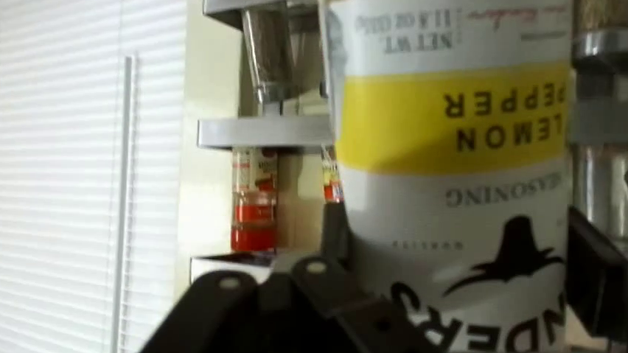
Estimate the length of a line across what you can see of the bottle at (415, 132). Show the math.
Physical size ≈ 5.8 cm
Edges: (333, 131), (565, 135)
Apparent size = √((565 - 333)² + (135 - 131)²) = 232 px
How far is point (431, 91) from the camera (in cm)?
12.0
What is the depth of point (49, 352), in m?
0.877
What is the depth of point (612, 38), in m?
0.336
